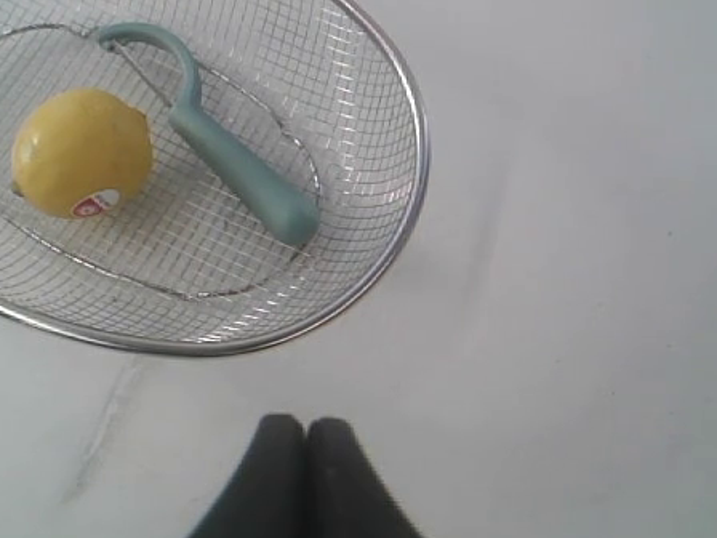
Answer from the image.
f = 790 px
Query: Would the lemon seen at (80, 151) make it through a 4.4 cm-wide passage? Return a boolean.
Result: false
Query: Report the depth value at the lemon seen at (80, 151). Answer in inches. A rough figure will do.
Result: 14 in
